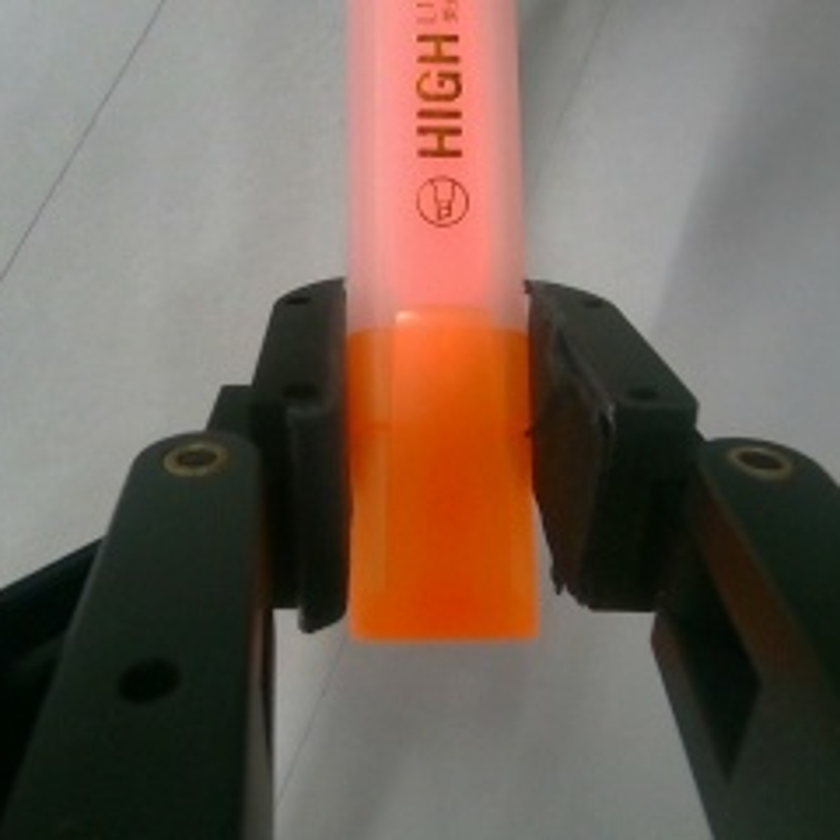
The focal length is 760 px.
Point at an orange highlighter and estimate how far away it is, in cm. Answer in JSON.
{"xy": [439, 344], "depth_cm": 8.7}
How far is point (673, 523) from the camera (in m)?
0.076
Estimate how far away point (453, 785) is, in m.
0.134
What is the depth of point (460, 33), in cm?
9.3
